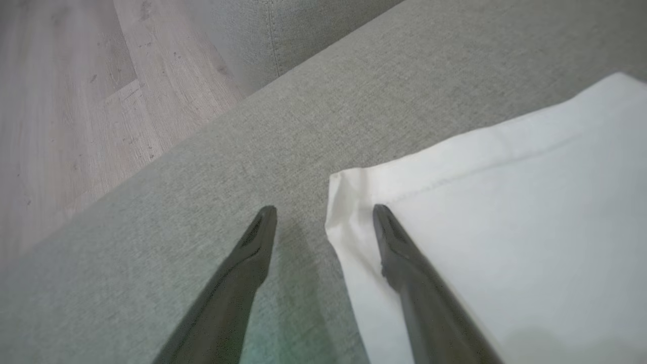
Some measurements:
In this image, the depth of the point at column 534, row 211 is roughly 9.2cm.
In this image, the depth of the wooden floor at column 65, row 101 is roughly 78.6cm.
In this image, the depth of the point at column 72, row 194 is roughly 63.3cm.
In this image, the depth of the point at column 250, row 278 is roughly 7.4cm.
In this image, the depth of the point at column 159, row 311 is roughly 10.9cm.
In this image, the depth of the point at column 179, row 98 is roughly 69.6cm.
